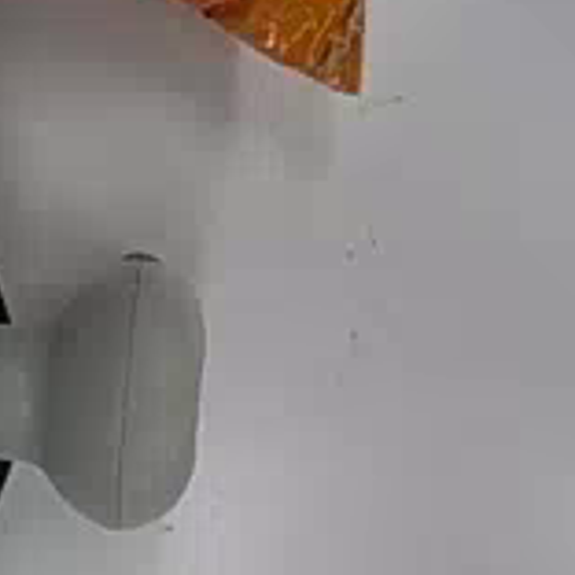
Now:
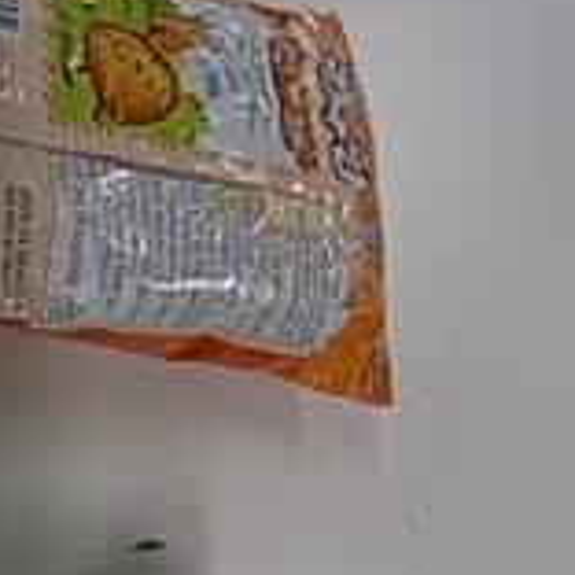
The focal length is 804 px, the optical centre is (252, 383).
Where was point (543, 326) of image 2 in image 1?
[550, 51]
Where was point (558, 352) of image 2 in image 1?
[559, 88]
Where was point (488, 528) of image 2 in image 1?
[434, 282]
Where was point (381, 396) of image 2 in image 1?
[346, 80]
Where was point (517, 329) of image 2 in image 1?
[520, 47]
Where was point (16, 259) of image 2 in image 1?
out of view
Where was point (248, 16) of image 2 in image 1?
out of view
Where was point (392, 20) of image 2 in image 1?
out of view
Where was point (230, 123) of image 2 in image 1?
out of view
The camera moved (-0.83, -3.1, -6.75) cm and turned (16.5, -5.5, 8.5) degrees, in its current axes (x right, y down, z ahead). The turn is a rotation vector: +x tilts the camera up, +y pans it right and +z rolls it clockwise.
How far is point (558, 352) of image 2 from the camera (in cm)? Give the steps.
Same point in image 1: (559, 88)
Lens distortion: small
Without the rotation = (559, 88) rotated by (-16.5, 5.5, -8.5) degrees = (597, 279)
Disparity in y = 279 - 352 = -73 px
Pixels from centre = 279 - 383 = -104 px
Depth = (focal length * move down - pixels from centre * move ahead) / disparity = (804 * (-3.1) - (-104) * (-6.75)) / (-73) = (-2492.4 - 702) / (-73) = -3194.4 / (-73) = 43.8 cm
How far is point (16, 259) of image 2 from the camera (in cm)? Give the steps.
Same point in image 1: out of view, so can't triangulate
Depth by eye ~ 23.0 cm
